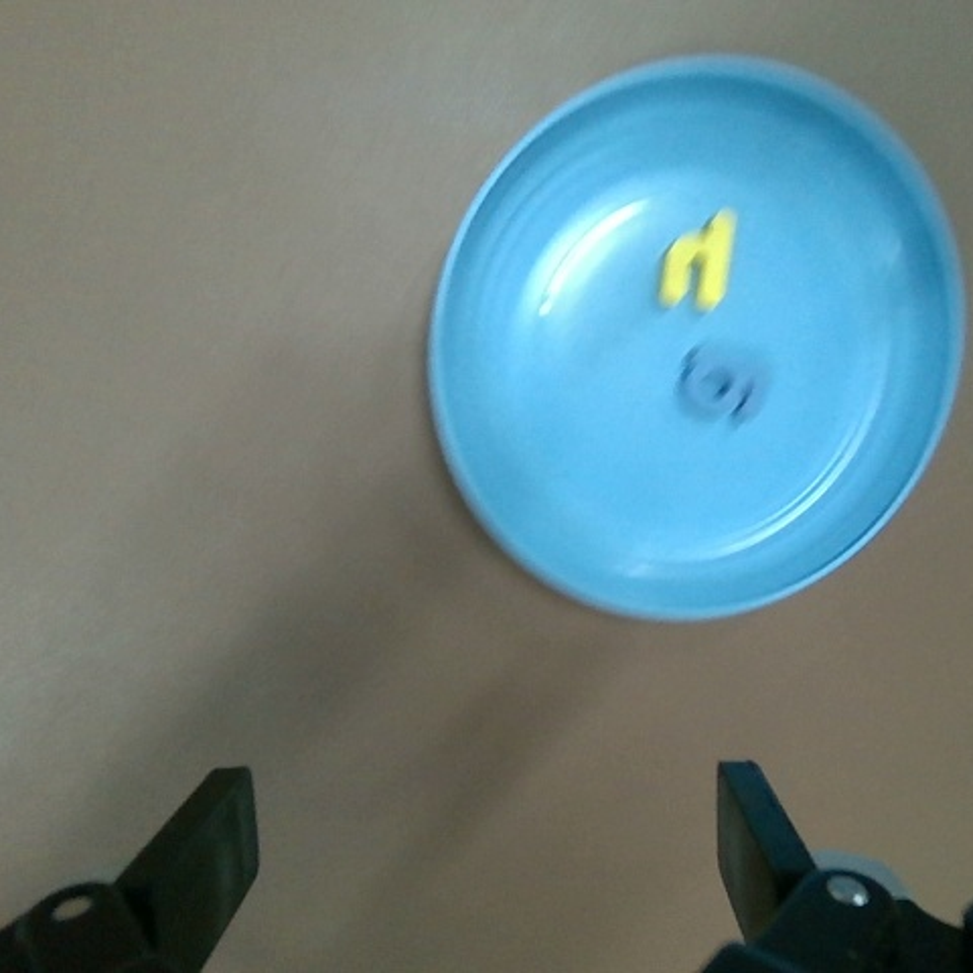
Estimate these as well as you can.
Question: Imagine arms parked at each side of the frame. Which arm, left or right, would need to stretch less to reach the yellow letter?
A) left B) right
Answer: B

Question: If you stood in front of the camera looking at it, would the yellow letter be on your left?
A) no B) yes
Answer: B

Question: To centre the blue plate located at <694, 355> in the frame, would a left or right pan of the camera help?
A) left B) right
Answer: B

